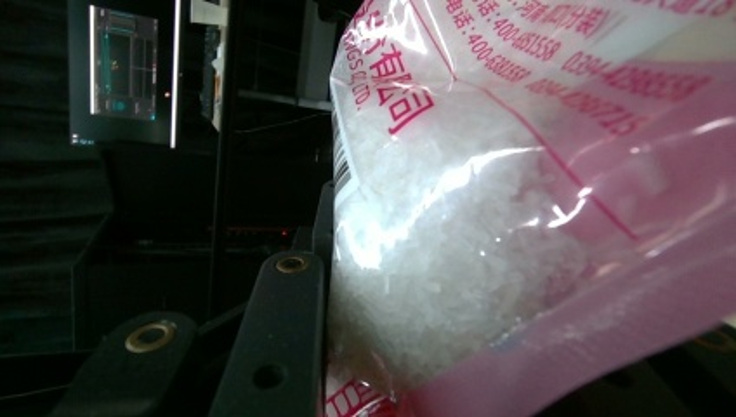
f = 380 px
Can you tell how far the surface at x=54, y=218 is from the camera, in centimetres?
The camera is 165.2 cm from the surface at x=54, y=218.
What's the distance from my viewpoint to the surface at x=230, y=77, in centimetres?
Estimated at 105.5 cm.
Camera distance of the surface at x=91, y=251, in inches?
54.2 in, roughly.
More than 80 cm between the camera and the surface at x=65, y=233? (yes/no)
Yes.
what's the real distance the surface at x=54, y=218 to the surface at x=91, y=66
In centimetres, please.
Roughly 74.5 cm in a straight line.
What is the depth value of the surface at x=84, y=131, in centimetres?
The camera is 137.6 cm from the surface at x=84, y=131.
